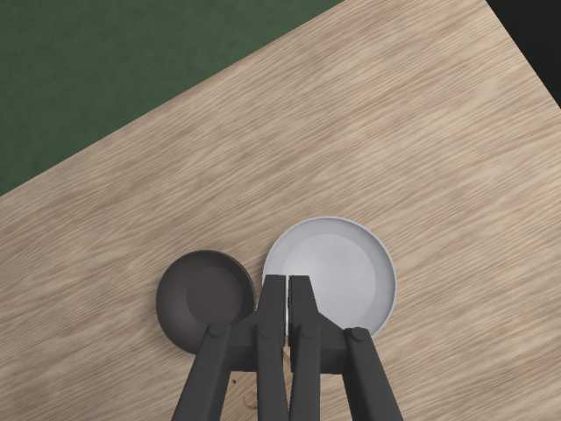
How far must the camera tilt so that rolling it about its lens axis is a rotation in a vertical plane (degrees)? about 81°
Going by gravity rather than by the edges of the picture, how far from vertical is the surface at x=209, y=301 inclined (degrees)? about 90°
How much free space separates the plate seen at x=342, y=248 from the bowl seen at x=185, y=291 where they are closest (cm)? about 0.9 cm
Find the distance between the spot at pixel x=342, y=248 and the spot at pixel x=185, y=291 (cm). about 18.0 cm
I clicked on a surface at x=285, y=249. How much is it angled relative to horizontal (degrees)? about 26°
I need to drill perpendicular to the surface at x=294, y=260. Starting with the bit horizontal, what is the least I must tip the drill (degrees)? about 90°
